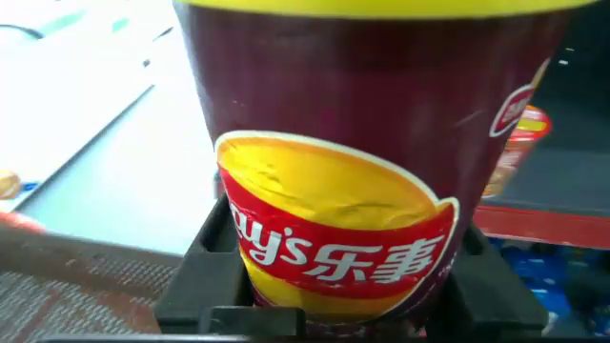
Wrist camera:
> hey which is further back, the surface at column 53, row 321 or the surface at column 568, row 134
surface at column 568, row 134
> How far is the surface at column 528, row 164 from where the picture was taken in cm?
49.0
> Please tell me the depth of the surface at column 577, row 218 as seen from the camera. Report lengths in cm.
43.6
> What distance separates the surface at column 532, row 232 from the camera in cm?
46.4
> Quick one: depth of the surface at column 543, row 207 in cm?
43.7
